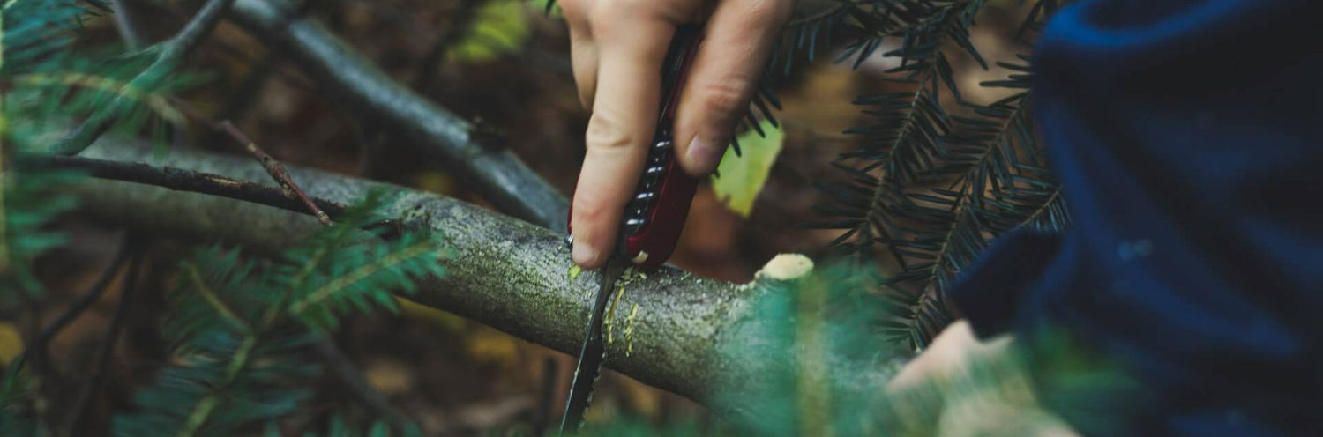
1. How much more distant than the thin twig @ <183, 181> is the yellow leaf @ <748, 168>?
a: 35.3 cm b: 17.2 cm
b
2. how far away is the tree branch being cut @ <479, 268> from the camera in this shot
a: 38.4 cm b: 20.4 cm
a
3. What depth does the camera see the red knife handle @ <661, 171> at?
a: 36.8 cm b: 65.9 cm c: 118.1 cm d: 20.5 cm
a
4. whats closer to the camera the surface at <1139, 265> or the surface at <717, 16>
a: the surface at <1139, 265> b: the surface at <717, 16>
a
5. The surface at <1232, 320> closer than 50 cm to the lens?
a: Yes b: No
a
